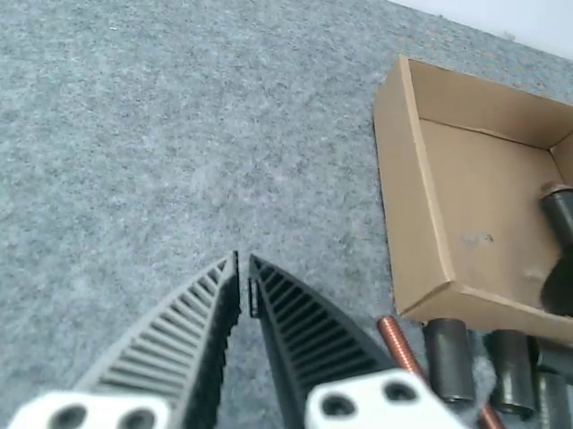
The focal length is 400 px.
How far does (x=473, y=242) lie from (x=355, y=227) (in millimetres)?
91

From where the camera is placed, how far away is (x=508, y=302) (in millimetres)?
191

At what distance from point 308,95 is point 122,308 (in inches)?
7.89

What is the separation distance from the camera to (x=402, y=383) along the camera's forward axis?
0.08m

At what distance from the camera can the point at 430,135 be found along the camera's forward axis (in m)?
0.33

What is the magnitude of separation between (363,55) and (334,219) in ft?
0.60

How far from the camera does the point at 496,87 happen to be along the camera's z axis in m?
0.31

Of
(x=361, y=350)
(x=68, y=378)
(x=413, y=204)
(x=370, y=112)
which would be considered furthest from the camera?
(x=370, y=112)

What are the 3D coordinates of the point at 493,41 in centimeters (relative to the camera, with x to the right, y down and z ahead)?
(22.5, -18.5, 43.8)

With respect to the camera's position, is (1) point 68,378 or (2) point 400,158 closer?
(1) point 68,378

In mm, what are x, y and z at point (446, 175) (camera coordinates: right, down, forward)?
(122, -28, 308)

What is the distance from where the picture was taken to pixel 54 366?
0.538ft

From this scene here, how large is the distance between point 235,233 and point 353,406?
0.510 ft

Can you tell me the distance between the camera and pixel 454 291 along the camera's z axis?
18.6 centimetres

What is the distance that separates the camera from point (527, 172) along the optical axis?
333mm

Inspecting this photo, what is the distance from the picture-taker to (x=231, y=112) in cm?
27.1

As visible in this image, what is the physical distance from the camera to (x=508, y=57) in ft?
1.39

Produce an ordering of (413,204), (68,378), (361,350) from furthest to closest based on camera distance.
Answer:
1. (413,204)
2. (68,378)
3. (361,350)

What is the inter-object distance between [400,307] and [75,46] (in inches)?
10.50

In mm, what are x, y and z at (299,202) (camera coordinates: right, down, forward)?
(8, -6, 247)

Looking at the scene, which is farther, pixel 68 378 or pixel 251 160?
pixel 251 160

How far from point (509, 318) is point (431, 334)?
0.04 meters

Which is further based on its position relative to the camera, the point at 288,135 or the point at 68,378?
the point at 288,135
